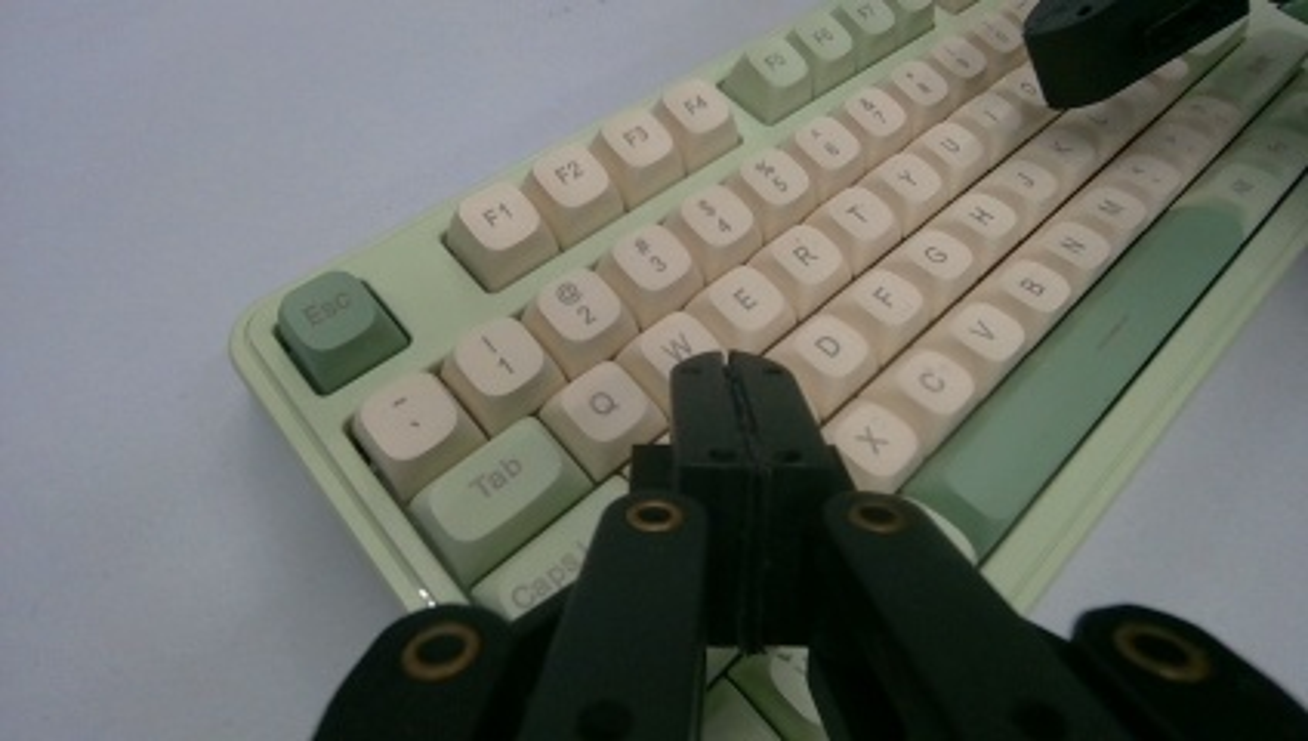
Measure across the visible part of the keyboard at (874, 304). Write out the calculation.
Actual size ≈ 22.8 cm
Endpoints: (241, 316), (1259, 298)
Size in pixels = √((1259 - 241)² + (316 - 298)²) = 1018 px
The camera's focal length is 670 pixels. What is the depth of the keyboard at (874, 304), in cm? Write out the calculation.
Depth = focal length · actual size / size in pixels = 670 · 22.8 / 1018 = 15.0 cm
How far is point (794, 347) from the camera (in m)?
0.134
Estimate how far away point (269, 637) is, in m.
0.128
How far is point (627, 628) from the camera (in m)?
0.053
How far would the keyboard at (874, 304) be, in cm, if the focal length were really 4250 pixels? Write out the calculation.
Depth = focal length · actual size / size in pixels = 4250 · 22.8 / 1018 = 95.2 cm
